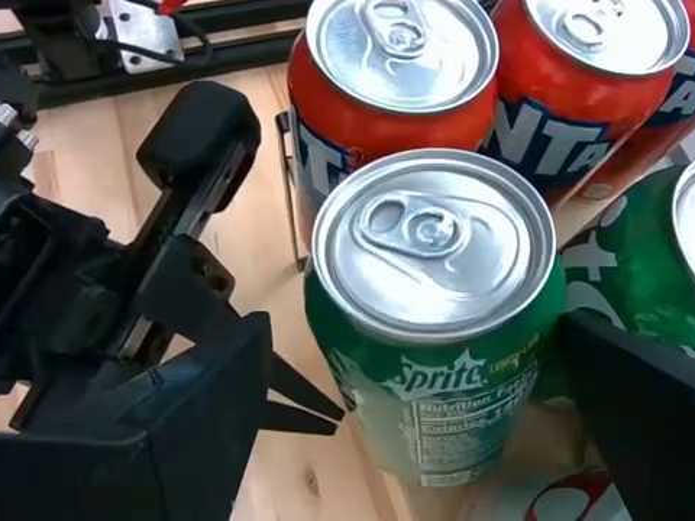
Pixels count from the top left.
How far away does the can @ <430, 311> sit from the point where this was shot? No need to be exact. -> Around 9 cm.
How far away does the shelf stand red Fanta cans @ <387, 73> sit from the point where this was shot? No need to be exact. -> Around 13 cm.
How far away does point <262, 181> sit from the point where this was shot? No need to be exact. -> Around 41 cm.
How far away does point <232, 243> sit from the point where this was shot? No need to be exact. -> Around 39 cm.
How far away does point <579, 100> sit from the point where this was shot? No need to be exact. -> Around 14 cm.
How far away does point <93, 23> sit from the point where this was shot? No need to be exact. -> Around 40 cm.
